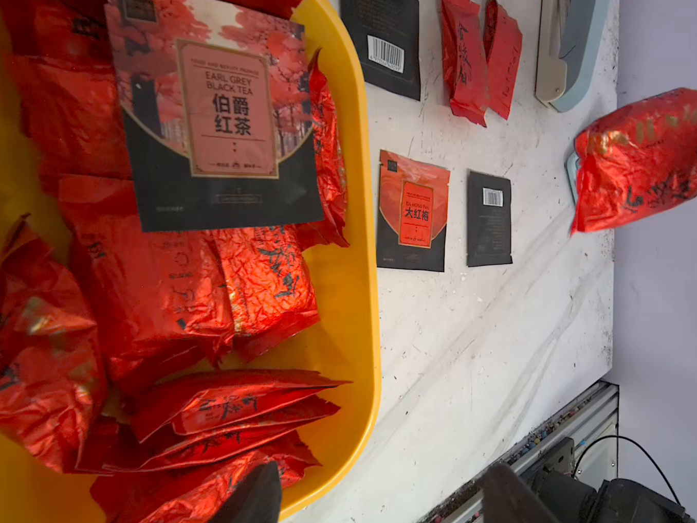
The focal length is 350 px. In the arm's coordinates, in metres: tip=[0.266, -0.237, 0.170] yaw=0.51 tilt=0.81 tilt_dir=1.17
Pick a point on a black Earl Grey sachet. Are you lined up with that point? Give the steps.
Black Earl Grey sachet: pixel (215, 123)
Going straight down, the gripper lands at: (258, 395)
Error right in the image ≈ -0.021 m
Error up in the image ≈ 0.117 m
Image right, in the arm's axes = (cos(yaw), sin(yaw)) = (cos(0.51), sin(0.51)) = (0.873, 0.488)
Image up, in the arm's axes = (-sin(yaw), cos(yaw)) = (-0.488, 0.873)
Move = error right × image right + error up × image up = -0.021 × (0.873, 0.488) + 0.117 × (-0.488, 0.873) = (-0.075, 0.092) m
Target = tip + move = (0.266, -0.237) + (-0.075, 0.092) = (0.191, -0.145) m
Length of the move = √((-0.075)² + 0.092²) = 0.119 m
Lined up (within 0.02 m)? 0.119 ≥ 0.02, so no
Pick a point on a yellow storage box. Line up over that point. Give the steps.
Yellow storage box: pixel (365, 250)
Going straight down, the gripper lands at: (258, 395)
Error right in the image ≈ 0.055 m
Error up in the image ≈ 0.070 m
Image right, in the arm's axes = (cos(yaw), sin(yaw)) = (cos(0.51), sin(0.51)) = (0.873, 0.488)
Image up, in the arm's axes = (-sin(yaw), cos(yaw)) = (-0.488, 0.873)
Move = error right × image right + error up × image up = 0.055 × (0.873, 0.488) + 0.070 × (-0.488, 0.873) = (0.014, 0.088) m
Target = tip + move = (0.266, -0.237) + (0.014, 0.088) = (0.280, -0.149) m
Length of the move = √(0.014² + 0.088²) = 0.089 m
Lined up before the move (within 0.02 m)? 0.089 ≥ 0.02, so no
